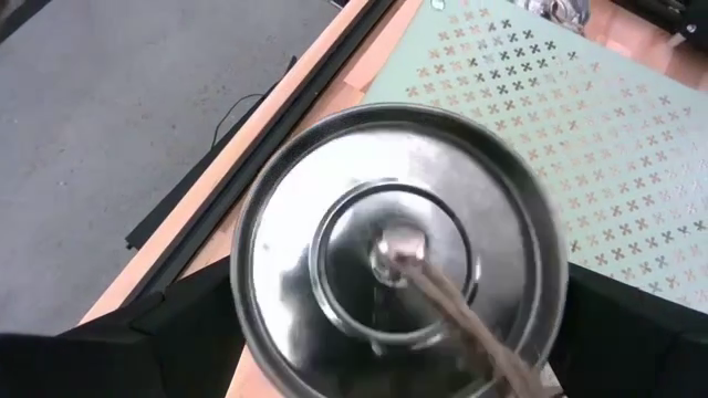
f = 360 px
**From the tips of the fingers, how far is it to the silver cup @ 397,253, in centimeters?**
2.4

